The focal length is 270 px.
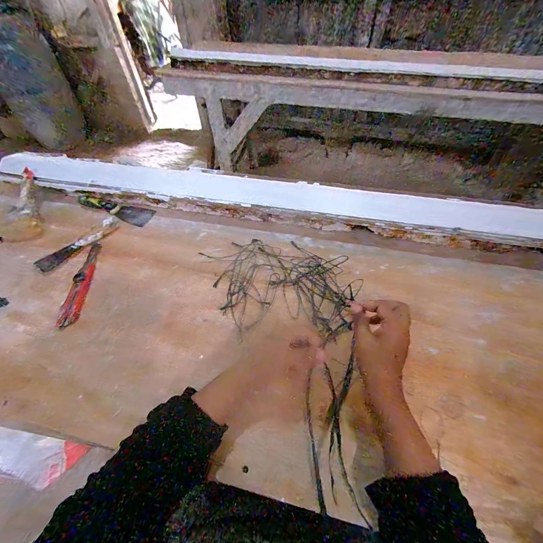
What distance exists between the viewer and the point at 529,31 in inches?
57.35

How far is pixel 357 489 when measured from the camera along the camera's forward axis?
0.31 m

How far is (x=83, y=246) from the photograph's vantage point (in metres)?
0.55

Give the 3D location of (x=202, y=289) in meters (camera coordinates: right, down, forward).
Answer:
(-0.127, 0.034, 0.497)

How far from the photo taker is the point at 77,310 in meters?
0.47

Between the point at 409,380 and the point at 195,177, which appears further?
the point at 195,177

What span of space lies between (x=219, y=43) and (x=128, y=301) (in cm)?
187.1

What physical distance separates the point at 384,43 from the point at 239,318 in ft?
6.99

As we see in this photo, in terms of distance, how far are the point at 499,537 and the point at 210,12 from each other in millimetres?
2228

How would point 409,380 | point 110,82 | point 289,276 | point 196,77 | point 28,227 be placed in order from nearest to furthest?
point 409,380 → point 289,276 → point 28,227 → point 196,77 → point 110,82

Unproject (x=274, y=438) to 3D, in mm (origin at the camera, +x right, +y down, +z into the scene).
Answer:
(4, 221, 352)

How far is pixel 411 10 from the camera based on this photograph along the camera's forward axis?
1.59 metres

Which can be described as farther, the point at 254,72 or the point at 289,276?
the point at 254,72

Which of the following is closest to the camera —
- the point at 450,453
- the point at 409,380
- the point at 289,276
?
the point at 450,453

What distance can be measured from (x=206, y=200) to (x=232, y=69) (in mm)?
988

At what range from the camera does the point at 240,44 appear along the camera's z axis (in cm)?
177.8

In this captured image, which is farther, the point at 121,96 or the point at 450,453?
the point at 121,96

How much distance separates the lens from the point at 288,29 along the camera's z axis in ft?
5.67

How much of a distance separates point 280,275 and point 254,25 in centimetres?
200.0

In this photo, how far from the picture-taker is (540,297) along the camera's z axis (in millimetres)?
450

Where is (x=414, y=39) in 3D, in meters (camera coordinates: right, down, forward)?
(0.885, -1.428, 1.688)

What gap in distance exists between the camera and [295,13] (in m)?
1.67

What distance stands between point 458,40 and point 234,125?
1.50 metres
